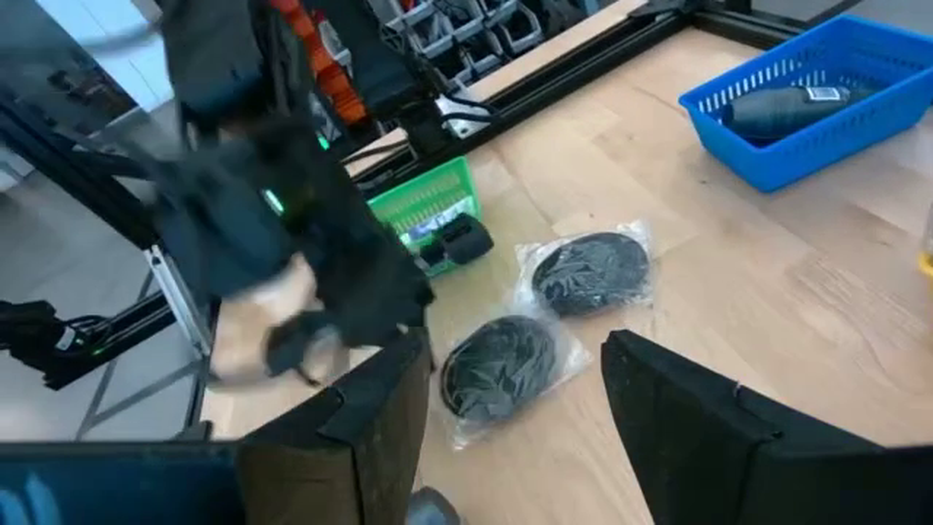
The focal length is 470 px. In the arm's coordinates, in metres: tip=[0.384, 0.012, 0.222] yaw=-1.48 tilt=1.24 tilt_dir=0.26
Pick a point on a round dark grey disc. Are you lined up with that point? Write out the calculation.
Round dark grey disc: pixel (502, 358)
Spot straight below the gripper: below the image
Gap right in the image ≈ -0.081 m
Gap up in the image ≈ 0.160 m
Image right, in the arm's axes = (cos(yaw), sin(yaw)) = (cos(-1.48), sin(-1.48)) = (0.091, -0.996)
Image up, in the arm's axes = (-sin(yaw), cos(yaw)) = (0.996, 0.091)
Move = gap right × image right + gap up × image up = -0.081 × (0.091, -0.996) + 0.160 × (0.996, 0.091) = (0.152, 0.095) m
Goal = tip + move = (0.384, 0.012) + (0.152, 0.095) = (0.536, 0.107) m
Distance to move = √(0.152² + 0.095²) = 0.179 m
Lined up (within 0.02 m)? 0.179 ≥ 0.02, so no
